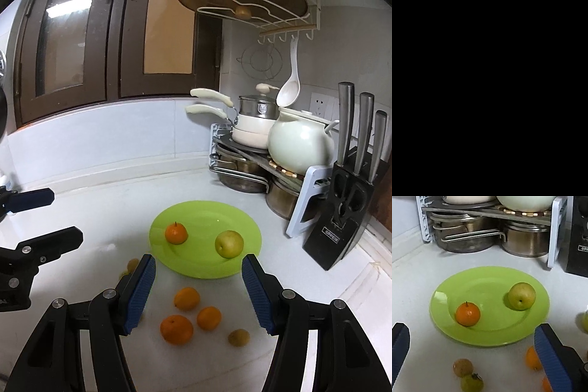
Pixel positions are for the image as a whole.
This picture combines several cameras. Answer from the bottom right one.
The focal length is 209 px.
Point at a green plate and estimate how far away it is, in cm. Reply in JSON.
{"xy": [491, 337], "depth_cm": 31.2}
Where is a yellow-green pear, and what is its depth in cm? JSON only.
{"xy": [522, 296], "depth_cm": 34.9}
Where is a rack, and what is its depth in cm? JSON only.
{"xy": [556, 231], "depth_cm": 41.1}
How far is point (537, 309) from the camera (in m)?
0.354
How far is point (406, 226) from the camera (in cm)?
60.6
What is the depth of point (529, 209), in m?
0.441
